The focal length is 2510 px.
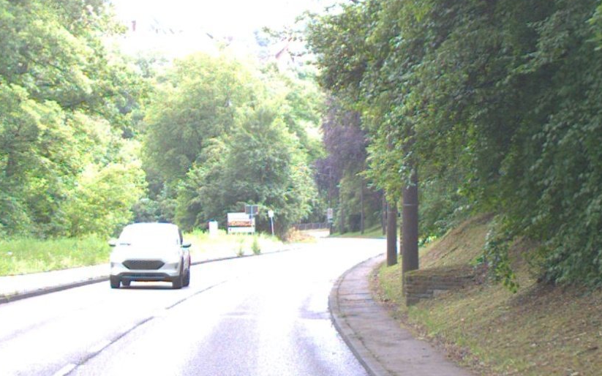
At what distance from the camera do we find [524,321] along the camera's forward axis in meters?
31.4

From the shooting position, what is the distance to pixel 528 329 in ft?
97.9

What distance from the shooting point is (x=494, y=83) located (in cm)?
3032

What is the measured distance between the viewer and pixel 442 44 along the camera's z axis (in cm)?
3215

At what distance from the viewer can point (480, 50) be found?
2846 centimetres

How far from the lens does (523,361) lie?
2557 cm

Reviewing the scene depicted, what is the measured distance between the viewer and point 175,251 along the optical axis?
64275mm

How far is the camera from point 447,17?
3128cm

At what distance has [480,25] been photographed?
3057 cm
